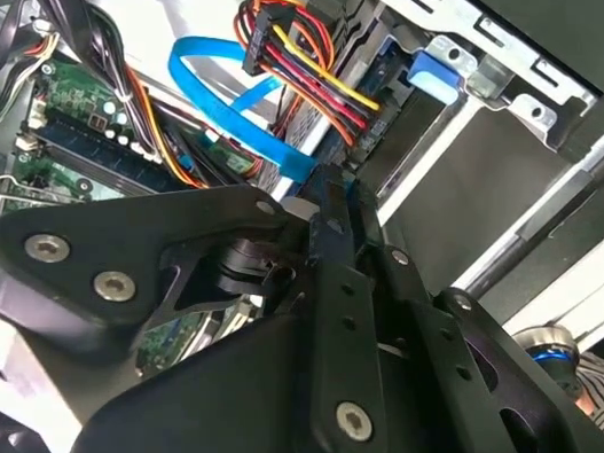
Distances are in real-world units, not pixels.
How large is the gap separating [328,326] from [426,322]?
0.027m

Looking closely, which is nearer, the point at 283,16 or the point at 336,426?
the point at 336,426

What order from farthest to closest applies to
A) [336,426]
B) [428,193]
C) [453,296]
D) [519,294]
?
[428,193]
[519,294]
[453,296]
[336,426]

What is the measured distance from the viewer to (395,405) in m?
0.079

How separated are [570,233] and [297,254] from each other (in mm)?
106

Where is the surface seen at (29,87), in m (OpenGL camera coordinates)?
(-0.180, 0.091, -0.298)

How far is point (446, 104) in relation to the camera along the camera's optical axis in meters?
0.155

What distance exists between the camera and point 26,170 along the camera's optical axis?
12.77 inches

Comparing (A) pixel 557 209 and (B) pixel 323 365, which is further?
(A) pixel 557 209

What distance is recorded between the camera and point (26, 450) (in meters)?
0.314

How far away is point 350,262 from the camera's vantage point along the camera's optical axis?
0.107 m

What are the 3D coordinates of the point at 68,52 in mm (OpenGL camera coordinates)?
(-149, 111, -288)

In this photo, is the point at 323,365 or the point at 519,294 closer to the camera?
the point at 323,365

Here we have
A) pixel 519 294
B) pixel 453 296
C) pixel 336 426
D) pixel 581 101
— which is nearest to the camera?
pixel 336 426

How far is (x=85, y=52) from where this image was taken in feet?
0.694

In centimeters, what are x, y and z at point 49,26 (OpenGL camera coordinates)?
(-13.7, 10.8, -24.5)

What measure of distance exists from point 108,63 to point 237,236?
0.169 meters

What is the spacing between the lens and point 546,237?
0.524ft

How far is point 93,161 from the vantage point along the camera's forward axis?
0.294 metres

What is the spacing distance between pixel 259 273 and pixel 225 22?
227 millimetres

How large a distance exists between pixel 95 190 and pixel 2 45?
0.440 ft

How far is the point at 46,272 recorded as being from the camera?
0.067 m

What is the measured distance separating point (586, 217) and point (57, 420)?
16.3 cm
